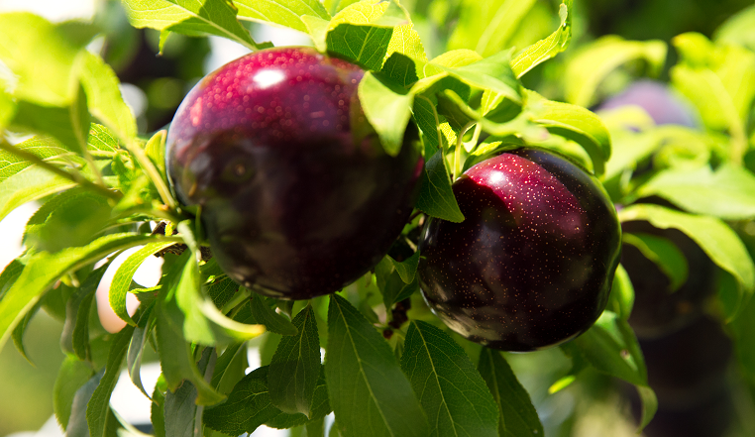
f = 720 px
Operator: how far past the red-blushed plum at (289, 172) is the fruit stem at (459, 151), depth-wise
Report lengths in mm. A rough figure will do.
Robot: 41 mm
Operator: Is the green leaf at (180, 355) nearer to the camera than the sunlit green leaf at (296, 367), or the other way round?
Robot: the green leaf
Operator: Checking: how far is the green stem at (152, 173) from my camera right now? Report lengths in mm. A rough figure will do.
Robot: 169 mm
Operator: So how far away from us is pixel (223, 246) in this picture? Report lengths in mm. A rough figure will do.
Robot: 163 mm
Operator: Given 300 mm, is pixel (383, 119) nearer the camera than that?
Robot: yep
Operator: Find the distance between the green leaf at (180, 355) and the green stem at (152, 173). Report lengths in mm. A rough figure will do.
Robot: 44 mm
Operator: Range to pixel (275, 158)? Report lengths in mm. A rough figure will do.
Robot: 154 mm
